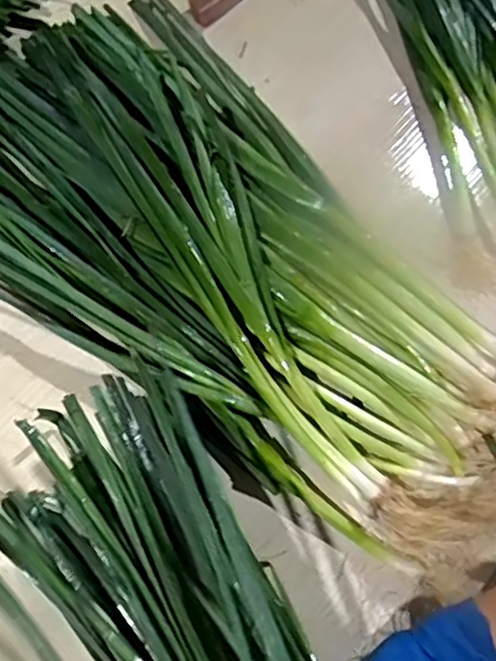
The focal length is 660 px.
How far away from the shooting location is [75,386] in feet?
1.81

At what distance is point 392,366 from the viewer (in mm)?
550

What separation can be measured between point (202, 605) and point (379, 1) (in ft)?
2.15

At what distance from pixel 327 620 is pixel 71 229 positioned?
385 mm

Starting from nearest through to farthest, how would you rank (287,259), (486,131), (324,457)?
(324,457)
(287,259)
(486,131)

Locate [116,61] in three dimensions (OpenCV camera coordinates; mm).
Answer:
(-128, -259, 657)

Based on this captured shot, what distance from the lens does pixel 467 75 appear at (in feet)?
2.27

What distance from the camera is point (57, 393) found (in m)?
0.55

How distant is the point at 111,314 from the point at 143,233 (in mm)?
85

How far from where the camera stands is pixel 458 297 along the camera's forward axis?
607 millimetres

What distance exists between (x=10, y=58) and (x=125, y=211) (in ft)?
0.67

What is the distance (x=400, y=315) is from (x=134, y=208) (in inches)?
9.76

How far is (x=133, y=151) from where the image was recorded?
581mm

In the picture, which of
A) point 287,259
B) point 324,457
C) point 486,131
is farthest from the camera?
point 486,131

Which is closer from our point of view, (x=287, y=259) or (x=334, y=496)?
(x=334, y=496)

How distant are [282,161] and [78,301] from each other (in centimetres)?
22.9

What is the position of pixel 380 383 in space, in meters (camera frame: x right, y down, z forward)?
(0.111, 0.046, 0.552)

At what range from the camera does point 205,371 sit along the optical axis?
0.54 meters

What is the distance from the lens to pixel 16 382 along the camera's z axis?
551 millimetres

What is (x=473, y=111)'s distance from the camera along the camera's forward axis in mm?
686

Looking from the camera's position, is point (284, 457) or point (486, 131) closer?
point (284, 457)

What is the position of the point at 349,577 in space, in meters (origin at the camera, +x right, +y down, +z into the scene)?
(0.080, 0.195, 0.509)

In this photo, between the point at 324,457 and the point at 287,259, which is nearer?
the point at 324,457
